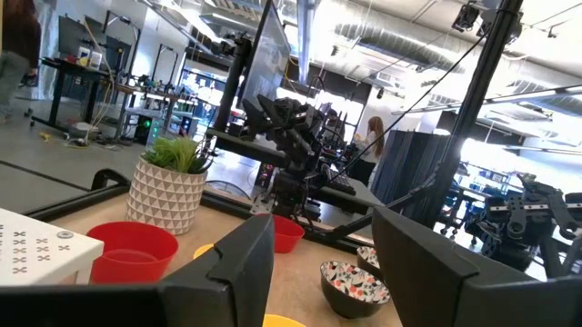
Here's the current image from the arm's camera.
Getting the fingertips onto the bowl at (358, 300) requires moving 3.4 inches right, 11.3 inches down and 9.9 inches forward.
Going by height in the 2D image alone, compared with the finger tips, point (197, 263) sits lower.
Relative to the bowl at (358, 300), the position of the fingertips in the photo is higher.
